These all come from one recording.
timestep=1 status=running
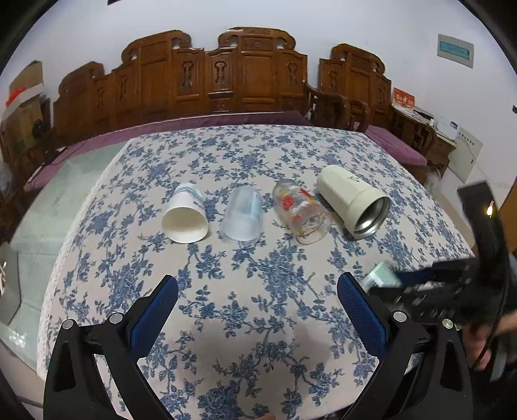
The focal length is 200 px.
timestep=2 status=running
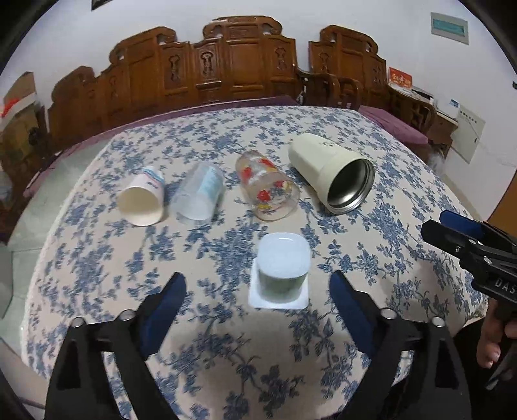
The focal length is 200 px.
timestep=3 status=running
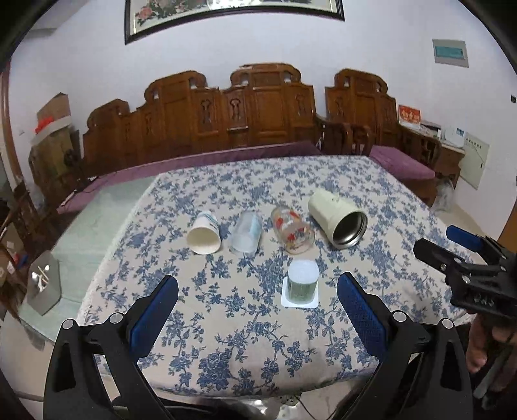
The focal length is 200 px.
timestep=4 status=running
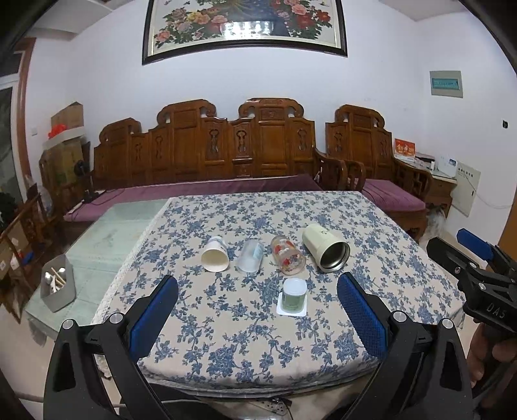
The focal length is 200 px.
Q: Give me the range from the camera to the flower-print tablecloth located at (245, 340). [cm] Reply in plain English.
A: Roughly 32.6cm from the viewpoint.
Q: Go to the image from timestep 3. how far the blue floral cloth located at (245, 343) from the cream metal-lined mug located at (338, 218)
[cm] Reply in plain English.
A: The distance is about 27.0cm.
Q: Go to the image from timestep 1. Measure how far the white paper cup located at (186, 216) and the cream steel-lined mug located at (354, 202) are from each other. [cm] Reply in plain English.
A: Somewhere around 25.5cm.
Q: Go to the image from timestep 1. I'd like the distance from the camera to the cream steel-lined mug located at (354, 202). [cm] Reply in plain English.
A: The depth is 28.5cm.
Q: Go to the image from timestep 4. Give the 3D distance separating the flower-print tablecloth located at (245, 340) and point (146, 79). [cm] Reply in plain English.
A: Close to 200.4cm.
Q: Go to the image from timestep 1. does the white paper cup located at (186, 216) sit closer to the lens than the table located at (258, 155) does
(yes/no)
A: Yes
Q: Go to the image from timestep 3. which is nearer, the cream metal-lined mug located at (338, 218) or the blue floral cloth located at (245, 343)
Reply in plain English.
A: It looks like the blue floral cloth is nearer.
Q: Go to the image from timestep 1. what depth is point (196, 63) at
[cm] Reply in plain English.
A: It's about 97.3cm away.
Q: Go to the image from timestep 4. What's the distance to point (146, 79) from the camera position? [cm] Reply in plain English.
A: Its depth is about 124.3cm.
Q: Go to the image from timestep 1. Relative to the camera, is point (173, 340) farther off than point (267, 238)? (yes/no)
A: No
